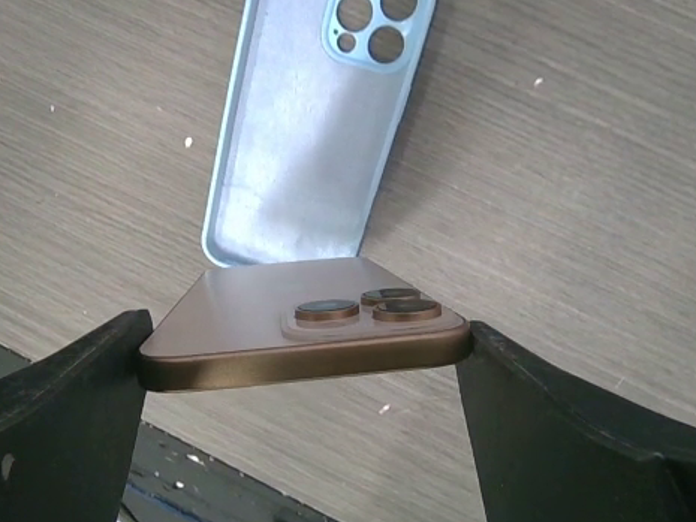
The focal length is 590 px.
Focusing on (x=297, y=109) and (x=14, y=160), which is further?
(x=14, y=160)

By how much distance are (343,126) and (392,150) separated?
0.027m

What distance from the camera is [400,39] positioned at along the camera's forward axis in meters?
0.265

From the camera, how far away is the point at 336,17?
0.264 meters

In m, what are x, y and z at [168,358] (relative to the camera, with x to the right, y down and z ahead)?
(-0.038, 0.020, 0.121)

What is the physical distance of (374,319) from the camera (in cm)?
13.8

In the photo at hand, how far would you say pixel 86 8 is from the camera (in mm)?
283

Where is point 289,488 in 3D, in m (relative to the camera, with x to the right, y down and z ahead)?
(-0.038, 0.148, 0.379)

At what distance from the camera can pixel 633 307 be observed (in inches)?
11.57

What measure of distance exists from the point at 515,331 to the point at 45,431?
262mm

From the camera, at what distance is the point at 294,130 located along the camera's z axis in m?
0.288

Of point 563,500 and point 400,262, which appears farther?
point 400,262

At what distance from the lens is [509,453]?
10.3 cm

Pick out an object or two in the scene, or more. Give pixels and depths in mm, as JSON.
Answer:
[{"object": "bronze phone", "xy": [304, 335], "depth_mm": 130}]

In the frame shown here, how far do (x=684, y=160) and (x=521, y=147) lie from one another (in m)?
0.070

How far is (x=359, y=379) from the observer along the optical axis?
0.337m

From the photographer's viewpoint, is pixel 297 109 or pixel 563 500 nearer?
pixel 563 500

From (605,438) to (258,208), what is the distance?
25.2cm
